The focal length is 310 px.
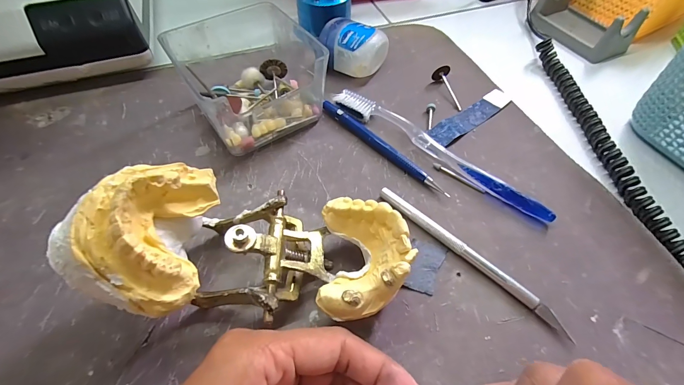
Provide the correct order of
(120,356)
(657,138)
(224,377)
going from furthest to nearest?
(657,138) → (120,356) → (224,377)

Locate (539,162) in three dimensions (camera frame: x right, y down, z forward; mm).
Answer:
(156, -23, 248)

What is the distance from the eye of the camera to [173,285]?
0.438 ft

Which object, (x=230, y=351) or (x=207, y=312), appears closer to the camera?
(x=230, y=351)

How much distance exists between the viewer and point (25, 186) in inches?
9.08

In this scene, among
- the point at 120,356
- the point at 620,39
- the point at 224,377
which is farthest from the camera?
the point at 620,39

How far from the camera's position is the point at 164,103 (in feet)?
0.927

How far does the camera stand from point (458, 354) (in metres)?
0.171

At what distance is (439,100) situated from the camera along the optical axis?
11.34 inches

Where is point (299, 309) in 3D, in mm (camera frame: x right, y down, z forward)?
(-25, 69, 185)

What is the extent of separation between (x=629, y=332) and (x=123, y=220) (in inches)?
10.51

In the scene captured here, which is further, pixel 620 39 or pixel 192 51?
pixel 620 39

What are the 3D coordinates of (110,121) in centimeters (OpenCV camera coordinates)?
(-19.7, -6.1, 26.7)

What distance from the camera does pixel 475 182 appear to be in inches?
9.13

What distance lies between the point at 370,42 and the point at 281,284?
22.4 cm

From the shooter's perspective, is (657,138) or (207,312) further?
(657,138)

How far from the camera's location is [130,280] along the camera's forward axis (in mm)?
127

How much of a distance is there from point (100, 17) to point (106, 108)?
7.3 centimetres

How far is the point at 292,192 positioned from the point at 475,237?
131 millimetres

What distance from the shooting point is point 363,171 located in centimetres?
24.2

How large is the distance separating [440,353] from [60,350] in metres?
0.206

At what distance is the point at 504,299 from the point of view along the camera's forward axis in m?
0.188

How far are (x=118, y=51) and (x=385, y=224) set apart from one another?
0.279m
